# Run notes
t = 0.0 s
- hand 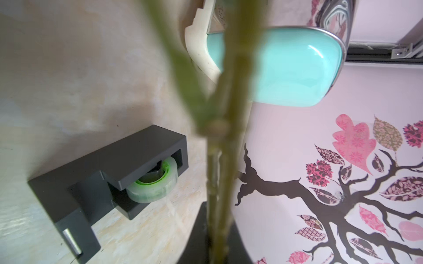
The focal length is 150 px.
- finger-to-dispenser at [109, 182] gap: 9.4cm
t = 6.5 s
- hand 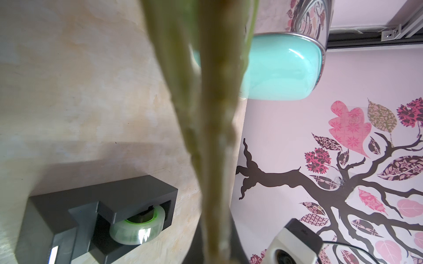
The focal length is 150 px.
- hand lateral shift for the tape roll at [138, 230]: left by 6.5cm
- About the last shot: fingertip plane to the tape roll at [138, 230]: 1.4cm
